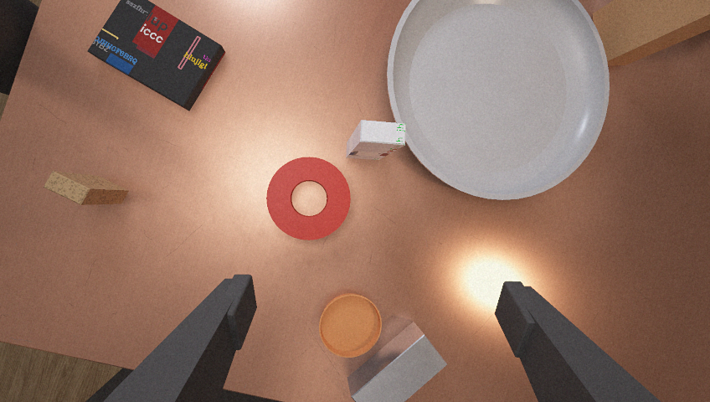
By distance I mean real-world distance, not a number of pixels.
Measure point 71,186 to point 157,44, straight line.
13 centimetres
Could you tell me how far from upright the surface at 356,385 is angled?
1 deg
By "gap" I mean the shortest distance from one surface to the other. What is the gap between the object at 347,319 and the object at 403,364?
1 centimetre
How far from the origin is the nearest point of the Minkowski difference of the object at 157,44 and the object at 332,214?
9 centimetres
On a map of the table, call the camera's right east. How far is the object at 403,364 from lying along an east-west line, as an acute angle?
37 deg
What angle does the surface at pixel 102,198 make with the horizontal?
90 deg
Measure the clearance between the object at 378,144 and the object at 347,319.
12 centimetres
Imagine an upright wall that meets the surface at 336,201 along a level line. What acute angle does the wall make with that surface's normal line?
0 deg
